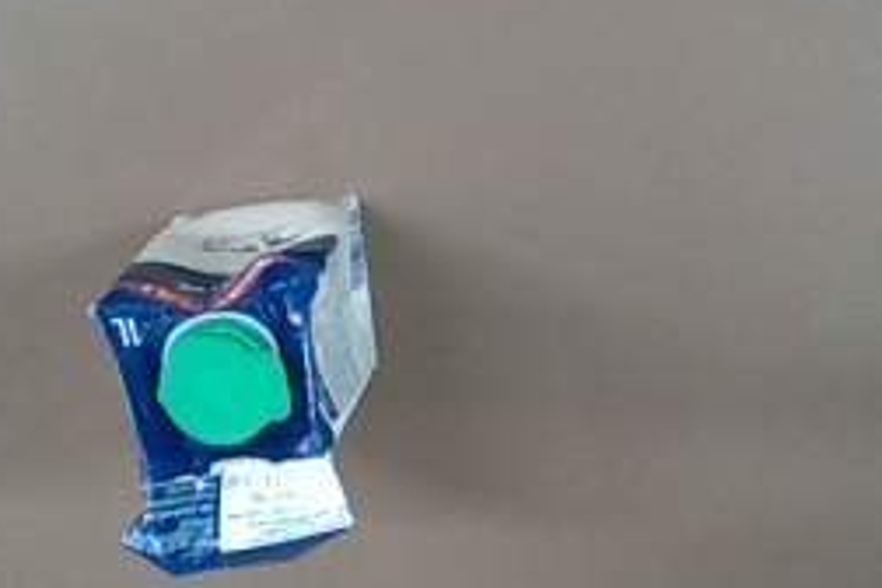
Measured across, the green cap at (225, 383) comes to 3 centimeters.
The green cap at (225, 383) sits 35 centimeters from the camera.
